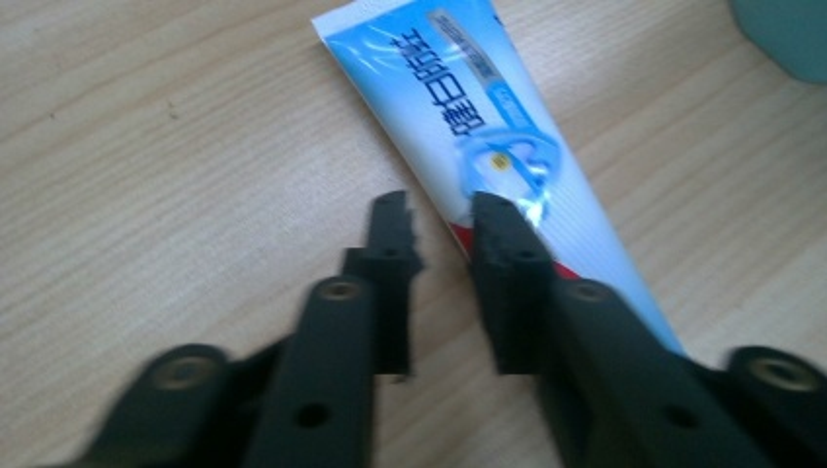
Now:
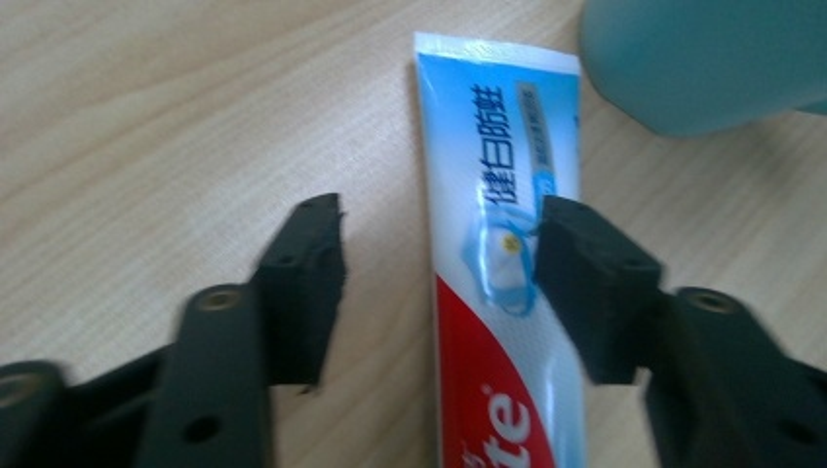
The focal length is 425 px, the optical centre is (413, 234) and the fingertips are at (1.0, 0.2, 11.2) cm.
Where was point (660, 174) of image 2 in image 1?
[790, 115]
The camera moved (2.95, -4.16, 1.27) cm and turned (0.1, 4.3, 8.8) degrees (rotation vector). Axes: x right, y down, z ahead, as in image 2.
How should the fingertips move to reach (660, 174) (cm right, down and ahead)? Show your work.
Match in image 1: (790, 115)
Lens distortion: small
With the camera's turn undone = (790, 115) rotated by (-0.1, -4.3, -8.8) degrees = (716, 72)
Shift in y = 72 - 174 = -102 px
Pixels from centre = 72 - 234 = -162 px
Depth = (focal length * move down - pixels from centre * move ahead) / shift = (425 * (-4.16) - (-162) * 1.27) / (-102) = (-1768 - (-205.74)) / (-102) = -1562.26 / (-102) = 15.3 cm
Right of the camera = (x - centre x) * depth / focal length = (660 - 413) * 15.3 / 425 = 8.9 cm
Down from the camera = (y - centre y) * depth / focal length = (174 - 234) * 15.3 / 425 = -2.2 cm
From the fingertips = (right, down, depth) - fingertips = (8.9, -2.2, 15.3) - (1.0, 0.2, 11.2) = (7.9, -2.4, 4.1) cm
Between the fingers? no
